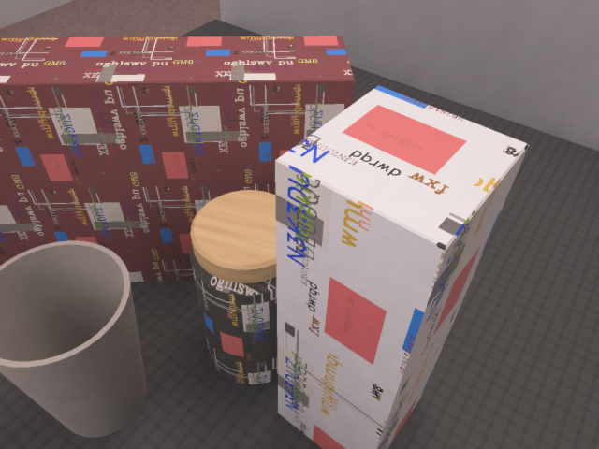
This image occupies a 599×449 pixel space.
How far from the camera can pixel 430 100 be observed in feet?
2.04

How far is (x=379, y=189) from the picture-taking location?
0.566ft

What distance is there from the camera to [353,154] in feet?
0.61

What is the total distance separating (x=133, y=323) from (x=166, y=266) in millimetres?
119

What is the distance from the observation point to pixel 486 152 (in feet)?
0.62

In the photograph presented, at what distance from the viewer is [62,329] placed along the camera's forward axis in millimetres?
322

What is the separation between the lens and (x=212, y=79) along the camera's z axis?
0.29 m

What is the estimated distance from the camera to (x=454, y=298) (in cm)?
23.2

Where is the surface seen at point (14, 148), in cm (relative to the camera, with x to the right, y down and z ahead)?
(-17.7, -4.7, 31.0)

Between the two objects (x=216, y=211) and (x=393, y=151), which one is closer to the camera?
(x=393, y=151)

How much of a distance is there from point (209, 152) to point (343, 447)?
0.654ft

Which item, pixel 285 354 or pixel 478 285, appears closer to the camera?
pixel 285 354

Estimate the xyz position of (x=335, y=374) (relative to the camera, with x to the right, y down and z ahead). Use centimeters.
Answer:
(1.8, 7.5, 24.9)

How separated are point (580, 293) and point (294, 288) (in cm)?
30.1

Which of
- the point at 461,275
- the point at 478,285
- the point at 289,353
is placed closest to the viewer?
the point at 461,275

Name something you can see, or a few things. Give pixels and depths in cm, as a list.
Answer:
- box (378, 259): 17.8 cm
- jar (238, 283): 27.1 cm

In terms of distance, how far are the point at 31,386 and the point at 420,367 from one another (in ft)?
0.65

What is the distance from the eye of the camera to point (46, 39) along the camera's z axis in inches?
12.54
